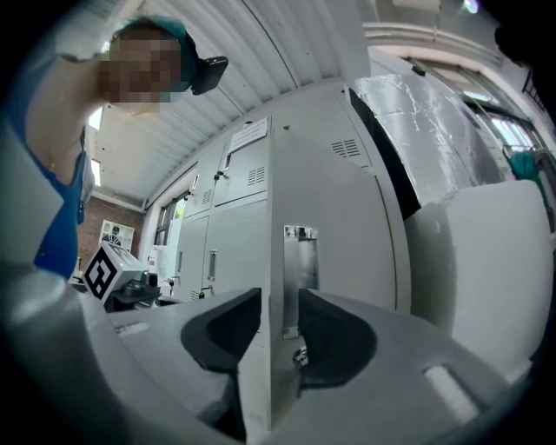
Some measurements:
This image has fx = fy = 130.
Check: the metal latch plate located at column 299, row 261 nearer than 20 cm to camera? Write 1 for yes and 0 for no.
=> 1
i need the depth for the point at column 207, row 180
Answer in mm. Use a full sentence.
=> From the viewpoint of this photo, the point at column 207, row 180 is 613 mm away.
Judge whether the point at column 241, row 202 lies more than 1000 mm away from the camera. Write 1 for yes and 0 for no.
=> 0
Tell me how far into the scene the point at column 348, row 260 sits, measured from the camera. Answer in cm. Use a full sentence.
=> The z-distance from the camera to the point at column 348, row 260 is 14.9 cm.
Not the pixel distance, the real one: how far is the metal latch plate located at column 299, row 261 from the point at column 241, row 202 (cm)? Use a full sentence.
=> Between the metal latch plate located at column 299, row 261 and the point at column 241, row 202, the distance is 35.6 cm.
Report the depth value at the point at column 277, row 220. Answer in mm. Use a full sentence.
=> The point at column 277, row 220 is at a depth of 130 mm.
